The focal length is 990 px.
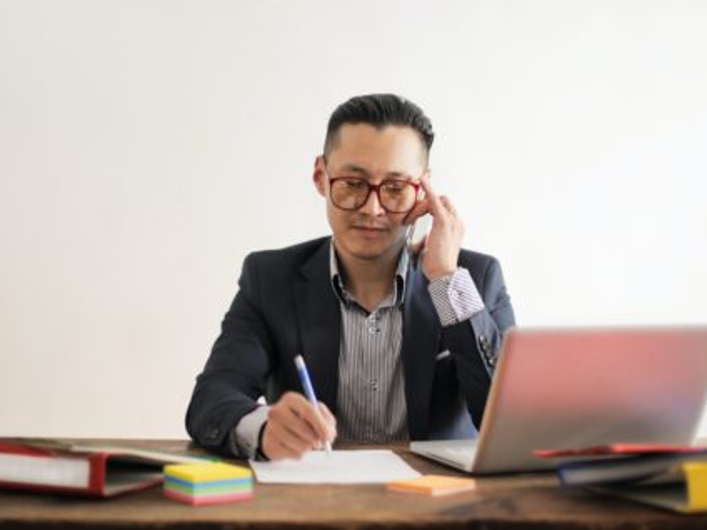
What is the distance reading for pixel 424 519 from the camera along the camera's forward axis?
41.7 inches

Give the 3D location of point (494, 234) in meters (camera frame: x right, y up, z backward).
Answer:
(0.45, 0.10, -3.13)

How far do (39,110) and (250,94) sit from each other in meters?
0.65

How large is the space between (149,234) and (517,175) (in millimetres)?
1166

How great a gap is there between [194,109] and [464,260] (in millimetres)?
1330

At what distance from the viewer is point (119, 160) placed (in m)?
3.09

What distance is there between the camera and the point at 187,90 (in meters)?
3.09

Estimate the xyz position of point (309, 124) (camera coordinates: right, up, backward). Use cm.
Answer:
(-14, 44, -310)

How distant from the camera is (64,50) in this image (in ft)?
10.2

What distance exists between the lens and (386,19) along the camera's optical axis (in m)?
3.11

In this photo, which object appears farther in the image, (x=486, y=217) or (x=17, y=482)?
(x=486, y=217)

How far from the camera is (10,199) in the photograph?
122 inches

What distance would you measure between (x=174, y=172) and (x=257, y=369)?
1307mm

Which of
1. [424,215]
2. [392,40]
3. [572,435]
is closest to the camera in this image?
[572,435]

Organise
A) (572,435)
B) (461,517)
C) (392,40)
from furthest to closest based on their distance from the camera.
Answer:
(392,40) → (572,435) → (461,517)

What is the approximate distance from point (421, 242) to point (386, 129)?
248 mm

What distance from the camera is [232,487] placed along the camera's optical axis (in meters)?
1.18

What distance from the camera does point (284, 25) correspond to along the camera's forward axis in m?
3.10

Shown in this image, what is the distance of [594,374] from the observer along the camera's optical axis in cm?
123

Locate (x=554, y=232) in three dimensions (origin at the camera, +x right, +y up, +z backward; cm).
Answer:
(64, 10, -314)

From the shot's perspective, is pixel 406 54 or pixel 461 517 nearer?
pixel 461 517

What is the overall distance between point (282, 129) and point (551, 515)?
218cm

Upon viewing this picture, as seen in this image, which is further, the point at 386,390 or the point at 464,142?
the point at 464,142
